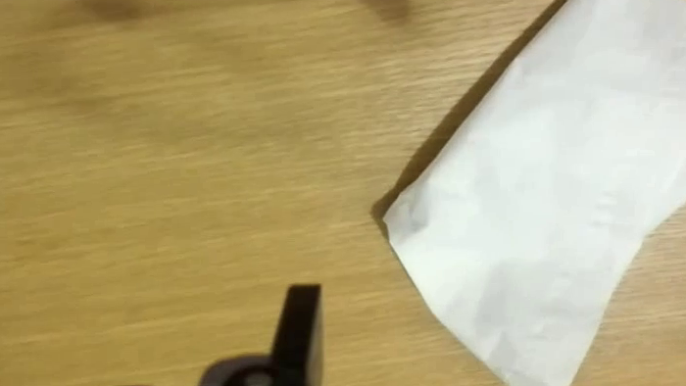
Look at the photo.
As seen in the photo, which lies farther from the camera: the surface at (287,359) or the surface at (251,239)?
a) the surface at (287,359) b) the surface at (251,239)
b
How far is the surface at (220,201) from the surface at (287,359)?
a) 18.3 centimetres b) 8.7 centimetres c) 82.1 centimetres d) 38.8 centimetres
a
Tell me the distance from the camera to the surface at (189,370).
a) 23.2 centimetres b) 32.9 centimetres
b
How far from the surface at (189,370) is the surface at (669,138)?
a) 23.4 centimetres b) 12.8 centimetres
a
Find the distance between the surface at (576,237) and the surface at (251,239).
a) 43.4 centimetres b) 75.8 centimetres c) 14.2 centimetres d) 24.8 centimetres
c
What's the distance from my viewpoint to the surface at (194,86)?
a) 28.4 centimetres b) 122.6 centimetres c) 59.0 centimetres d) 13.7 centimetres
a
